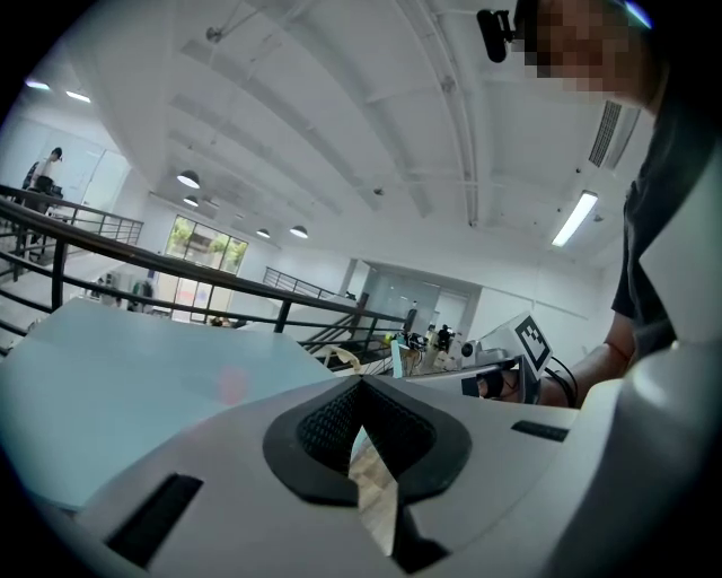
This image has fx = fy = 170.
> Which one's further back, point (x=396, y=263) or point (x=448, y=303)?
point (x=448, y=303)
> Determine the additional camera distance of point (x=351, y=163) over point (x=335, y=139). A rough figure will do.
approx. 0.6 metres
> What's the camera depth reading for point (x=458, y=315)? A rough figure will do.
approx. 5.0 metres
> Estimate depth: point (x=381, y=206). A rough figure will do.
approx. 4.6 metres
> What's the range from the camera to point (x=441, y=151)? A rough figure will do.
approx. 2.2 metres
